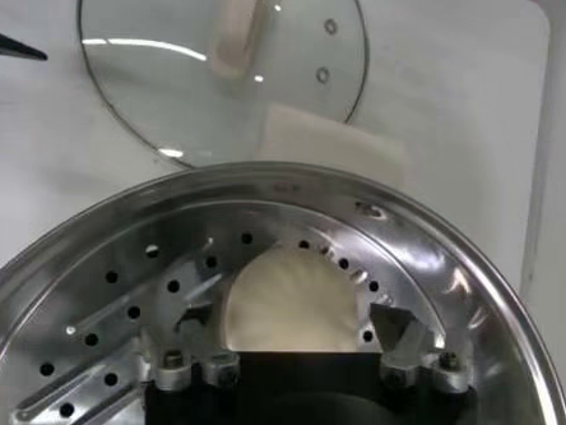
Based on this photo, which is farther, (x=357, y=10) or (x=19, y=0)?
(x=357, y=10)

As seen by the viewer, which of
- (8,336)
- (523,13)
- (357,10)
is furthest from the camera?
(523,13)

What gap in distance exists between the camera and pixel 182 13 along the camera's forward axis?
396mm

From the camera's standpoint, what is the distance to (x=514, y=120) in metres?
0.486

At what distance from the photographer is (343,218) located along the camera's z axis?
0.800ft

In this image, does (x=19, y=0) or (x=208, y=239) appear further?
(x=19, y=0)

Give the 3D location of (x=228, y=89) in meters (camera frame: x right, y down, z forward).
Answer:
(-0.052, -0.117, 0.398)

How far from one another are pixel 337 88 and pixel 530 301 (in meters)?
0.314

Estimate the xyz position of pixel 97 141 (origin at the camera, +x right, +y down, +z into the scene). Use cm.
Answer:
(-16.5, -6.3, 36.8)

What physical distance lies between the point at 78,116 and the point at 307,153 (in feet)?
0.854

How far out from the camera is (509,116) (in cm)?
48.4

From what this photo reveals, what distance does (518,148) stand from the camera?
1.585 feet

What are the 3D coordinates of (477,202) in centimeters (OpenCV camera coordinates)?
(21.4, -1.1, 46.1)

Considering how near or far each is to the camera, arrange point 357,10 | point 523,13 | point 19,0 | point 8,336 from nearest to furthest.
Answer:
1. point 8,336
2. point 19,0
3. point 357,10
4. point 523,13

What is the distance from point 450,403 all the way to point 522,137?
440 mm

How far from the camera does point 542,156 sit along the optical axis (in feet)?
1.606

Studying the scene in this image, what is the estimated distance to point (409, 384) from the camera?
5.69 inches

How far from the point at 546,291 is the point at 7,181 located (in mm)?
535

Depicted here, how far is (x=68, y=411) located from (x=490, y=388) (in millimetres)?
226

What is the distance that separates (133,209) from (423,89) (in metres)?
0.352

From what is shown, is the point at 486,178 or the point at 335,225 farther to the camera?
the point at 486,178

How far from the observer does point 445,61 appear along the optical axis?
18.46 inches

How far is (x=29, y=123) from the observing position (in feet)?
1.167
